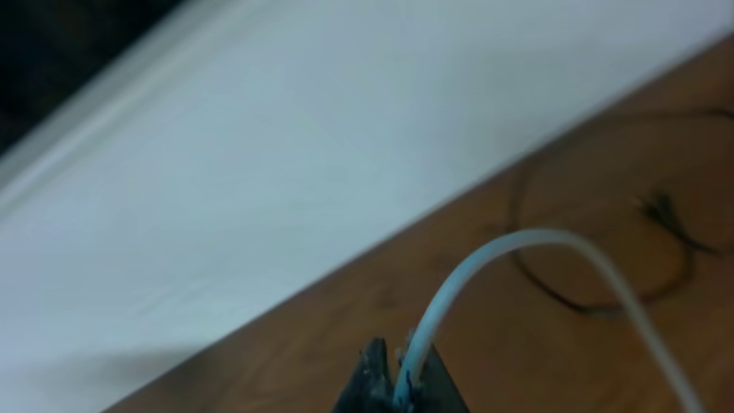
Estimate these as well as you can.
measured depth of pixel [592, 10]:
47.4 cm
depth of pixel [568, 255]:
50.7 cm
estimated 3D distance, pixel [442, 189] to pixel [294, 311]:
28.9 cm
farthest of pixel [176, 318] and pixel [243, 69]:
pixel [176, 318]
